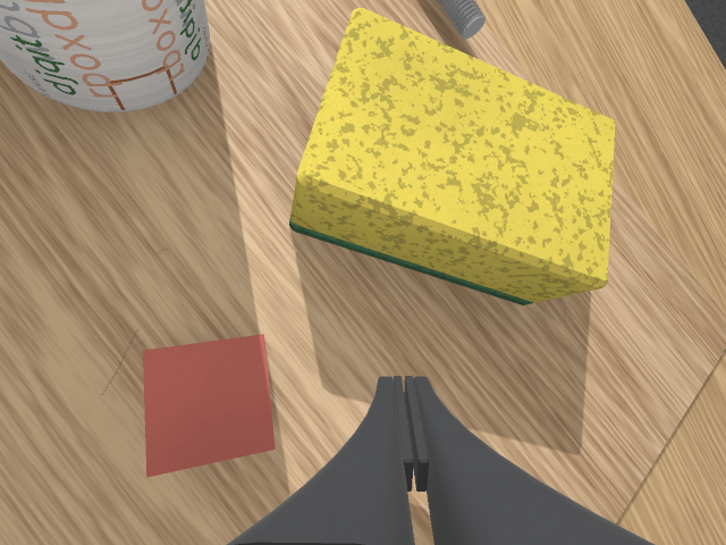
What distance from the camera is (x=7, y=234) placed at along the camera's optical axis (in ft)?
0.358

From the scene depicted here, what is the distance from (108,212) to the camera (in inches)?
4.62

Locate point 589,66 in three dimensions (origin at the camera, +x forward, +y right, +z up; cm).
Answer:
(19.5, 12.0, 10.9)

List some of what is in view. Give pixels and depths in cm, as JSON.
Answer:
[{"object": "sponge", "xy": [456, 168], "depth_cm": 10.7}, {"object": "block", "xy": [205, 403], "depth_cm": 8.7}]

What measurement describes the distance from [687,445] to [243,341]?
187 mm

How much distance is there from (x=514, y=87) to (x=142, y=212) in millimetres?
128

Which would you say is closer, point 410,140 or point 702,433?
point 410,140

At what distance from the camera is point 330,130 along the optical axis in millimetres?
100

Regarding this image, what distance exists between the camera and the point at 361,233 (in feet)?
0.383

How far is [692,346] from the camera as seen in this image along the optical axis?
0.539 ft

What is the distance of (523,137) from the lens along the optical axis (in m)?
0.116

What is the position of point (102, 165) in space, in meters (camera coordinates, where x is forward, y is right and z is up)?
(0.120, -0.085, 0.035)

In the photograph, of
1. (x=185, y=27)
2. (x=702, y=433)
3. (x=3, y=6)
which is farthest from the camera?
(x=702, y=433)

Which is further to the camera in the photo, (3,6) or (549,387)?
(549,387)

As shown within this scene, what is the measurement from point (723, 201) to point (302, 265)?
227mm

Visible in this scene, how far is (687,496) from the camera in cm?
15.0

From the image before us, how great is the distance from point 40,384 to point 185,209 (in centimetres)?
6.4

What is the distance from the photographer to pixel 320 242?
133 mm
